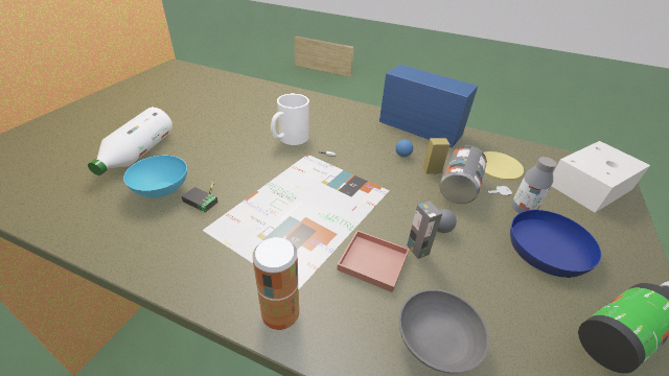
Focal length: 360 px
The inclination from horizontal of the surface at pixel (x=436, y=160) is 90°.
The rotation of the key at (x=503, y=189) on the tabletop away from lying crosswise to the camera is 11°.
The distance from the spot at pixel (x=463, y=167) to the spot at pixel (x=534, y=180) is 123 millimeters.
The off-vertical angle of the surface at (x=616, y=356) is 0°.
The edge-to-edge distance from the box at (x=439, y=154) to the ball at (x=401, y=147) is 38 millimeters.
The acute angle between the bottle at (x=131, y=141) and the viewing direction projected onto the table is 13°.
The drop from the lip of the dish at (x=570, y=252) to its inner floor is 20 millimeters.
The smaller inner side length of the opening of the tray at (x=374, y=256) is 79 millimeters.
